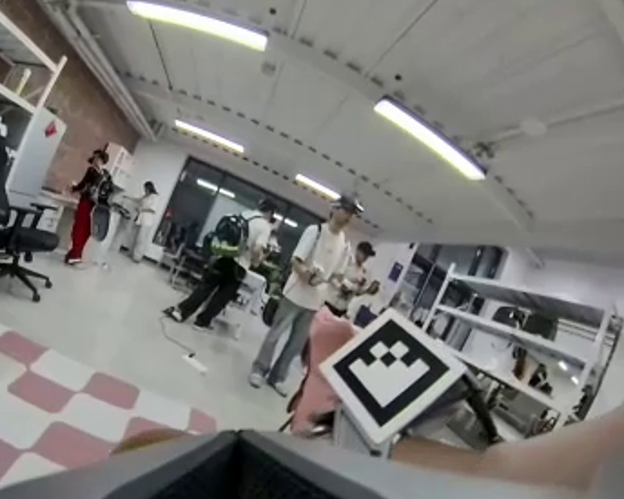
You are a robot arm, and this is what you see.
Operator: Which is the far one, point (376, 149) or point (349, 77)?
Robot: point (376, 149)
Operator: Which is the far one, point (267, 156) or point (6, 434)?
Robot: point (267, 156)
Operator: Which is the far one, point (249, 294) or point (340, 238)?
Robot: point (249, 294)
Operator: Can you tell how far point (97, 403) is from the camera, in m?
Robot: 0.26 m
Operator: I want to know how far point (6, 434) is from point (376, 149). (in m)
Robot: 3.98 m
